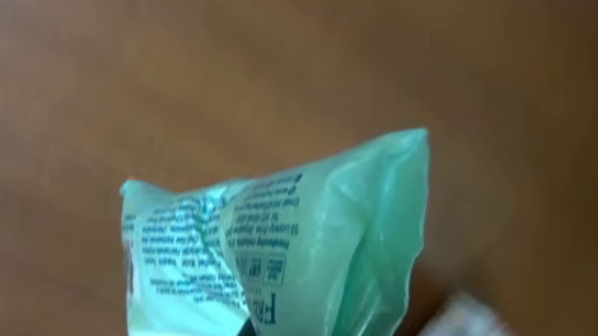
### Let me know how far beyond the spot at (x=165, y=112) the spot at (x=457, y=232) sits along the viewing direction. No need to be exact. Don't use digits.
seventy-six millimetres

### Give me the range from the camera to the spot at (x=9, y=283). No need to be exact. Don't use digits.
two hundred ninety-six millimetres

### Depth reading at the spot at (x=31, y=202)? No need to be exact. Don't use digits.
two hundred ninety-two millimetres

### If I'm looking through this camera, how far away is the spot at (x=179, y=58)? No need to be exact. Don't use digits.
three hundred two millimetres

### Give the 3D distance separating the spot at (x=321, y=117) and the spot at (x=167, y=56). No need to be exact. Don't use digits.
one hundred seven millimetres

